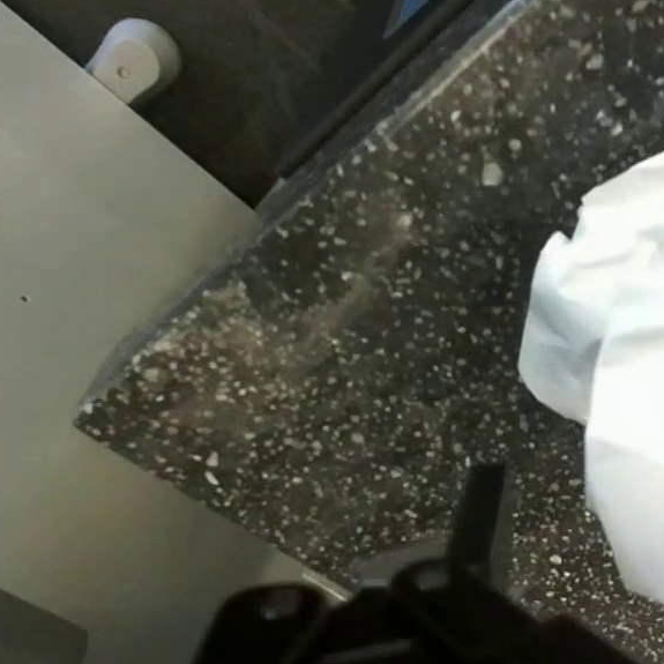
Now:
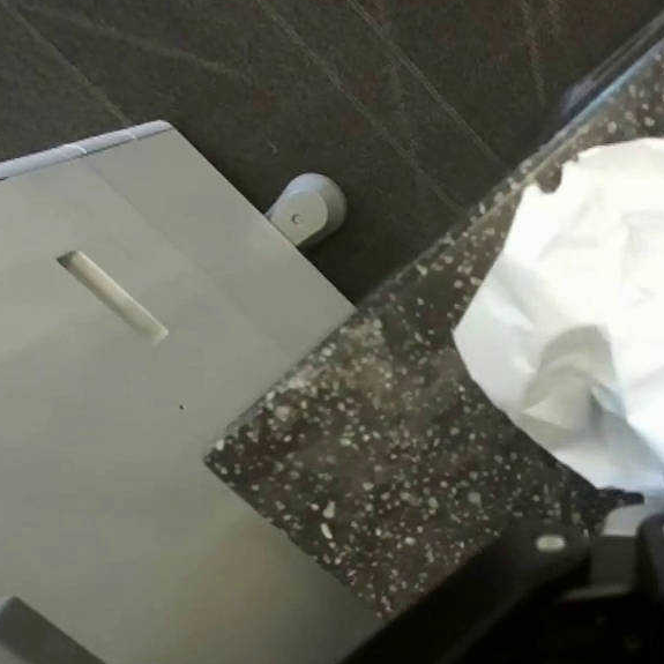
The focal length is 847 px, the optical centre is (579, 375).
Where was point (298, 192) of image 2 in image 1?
[121, 41]
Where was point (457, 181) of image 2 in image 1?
[304, 27]
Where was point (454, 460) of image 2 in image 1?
[334, 406]
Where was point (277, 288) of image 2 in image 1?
[112, 154]
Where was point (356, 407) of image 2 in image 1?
[228, 364]
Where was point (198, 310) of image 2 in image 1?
[24, 187]
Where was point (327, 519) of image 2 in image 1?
[211, 467]
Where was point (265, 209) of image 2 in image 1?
[84, 62]
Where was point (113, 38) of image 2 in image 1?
out of view
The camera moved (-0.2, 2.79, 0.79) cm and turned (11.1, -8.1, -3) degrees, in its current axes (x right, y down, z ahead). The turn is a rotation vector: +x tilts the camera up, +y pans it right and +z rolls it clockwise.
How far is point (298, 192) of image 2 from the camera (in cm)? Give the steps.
Same point in image 1: (121, 41)
Lens distortion: small
With the camera's turn undone = (121, 41) rotated by (-11.1, 8.1, 3) degrees = (297, 216)
Shift in y = 216 - 192 = 24 px
Pixels from centre = 216 - 375 = -159 px
Depth = (focal length · move down - pixels from centre · move ahead) / shift = (847 · 2.79 - (-159) · 0.79) / 24 = (2363.13 - (-125.61)) / 24 = 2488.74 / 24 = 103.7 cm
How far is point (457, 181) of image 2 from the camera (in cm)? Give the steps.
Same point in image 1: (304, 27)
Lens distortion: small
With the camera's turn undone = (304, 27) rotated by (-11.1, 8.1, 3) degrees = (456, 205)
Shift in y = 205 - 181 = 24 px
Pixels from centre = 205 - 375 = -170 px
Depth = (focal length · move down - pixels from centre · move ahead) / shift = (847 · 2.79 - (-170) · 0.79) / 24 = (2363.13 - (-134.3)) / 24 = 2497.43 / 24 = 104.1 cm
